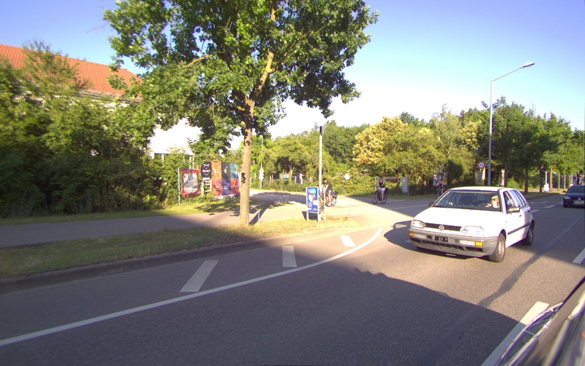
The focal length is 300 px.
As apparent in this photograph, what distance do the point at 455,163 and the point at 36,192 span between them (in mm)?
40807

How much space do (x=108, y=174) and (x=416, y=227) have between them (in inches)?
503

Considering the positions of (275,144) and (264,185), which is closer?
(264,185)

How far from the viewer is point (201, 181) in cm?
1880

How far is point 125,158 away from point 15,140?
4070 millimetres

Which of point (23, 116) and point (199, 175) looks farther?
point (199, 175)

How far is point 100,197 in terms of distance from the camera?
12374 millimetres

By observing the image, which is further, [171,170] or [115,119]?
[171,170]

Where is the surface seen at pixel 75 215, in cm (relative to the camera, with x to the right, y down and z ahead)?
(-751, 123, 1065)

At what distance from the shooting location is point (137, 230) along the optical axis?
27.5 ft

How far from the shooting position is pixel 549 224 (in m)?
10.8

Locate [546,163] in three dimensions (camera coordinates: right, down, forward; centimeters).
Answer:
(3413, -210, 4009)

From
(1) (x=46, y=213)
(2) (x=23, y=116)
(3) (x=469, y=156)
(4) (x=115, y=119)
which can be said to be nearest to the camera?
(4) (x=115, y=119)

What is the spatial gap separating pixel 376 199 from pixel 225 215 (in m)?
13.7

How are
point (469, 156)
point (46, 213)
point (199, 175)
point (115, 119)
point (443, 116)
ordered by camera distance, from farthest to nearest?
point (443, 116) → point (469, 156) → point (199, 175) → point (46, 213) → point (115, 119)

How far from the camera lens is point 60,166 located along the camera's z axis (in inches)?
488

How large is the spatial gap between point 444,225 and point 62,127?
593 inches

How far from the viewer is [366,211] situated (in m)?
14.3

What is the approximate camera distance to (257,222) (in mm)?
10155

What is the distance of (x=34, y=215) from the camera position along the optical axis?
10.4 metres

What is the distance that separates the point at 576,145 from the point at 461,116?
21.2 m

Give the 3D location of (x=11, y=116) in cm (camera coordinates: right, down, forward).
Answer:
(-1202, -264, 1313)

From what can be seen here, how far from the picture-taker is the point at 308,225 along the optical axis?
8.91 m
